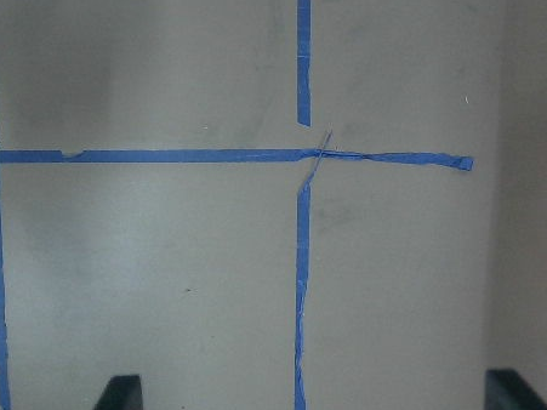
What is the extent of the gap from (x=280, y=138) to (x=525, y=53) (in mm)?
202

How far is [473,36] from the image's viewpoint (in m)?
0.433

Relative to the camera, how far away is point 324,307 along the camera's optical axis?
46.3 cm

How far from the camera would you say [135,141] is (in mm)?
435

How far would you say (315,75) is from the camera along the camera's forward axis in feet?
1.420

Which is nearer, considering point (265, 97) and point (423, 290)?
point (265, 97)

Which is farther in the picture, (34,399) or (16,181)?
(34,399)

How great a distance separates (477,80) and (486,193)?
3.54 inches

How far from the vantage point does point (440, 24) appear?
16.94 inches

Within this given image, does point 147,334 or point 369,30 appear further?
point 147,334

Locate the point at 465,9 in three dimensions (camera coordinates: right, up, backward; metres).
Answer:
(0.147, 0.151, -0.429)

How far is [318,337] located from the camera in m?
0.467

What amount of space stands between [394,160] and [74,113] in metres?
0.252

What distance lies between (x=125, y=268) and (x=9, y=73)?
17.5cm

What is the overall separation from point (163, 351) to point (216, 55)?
241 millimetres

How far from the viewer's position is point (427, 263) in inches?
18.14

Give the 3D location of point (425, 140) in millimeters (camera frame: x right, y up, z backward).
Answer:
(120, 51, -444)

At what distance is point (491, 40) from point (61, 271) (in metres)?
0.384

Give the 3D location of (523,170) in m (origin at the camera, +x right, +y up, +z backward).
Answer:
(0.200, 0.028, -0.451)

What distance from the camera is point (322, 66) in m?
0.432

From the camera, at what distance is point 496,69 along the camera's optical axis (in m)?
0.437
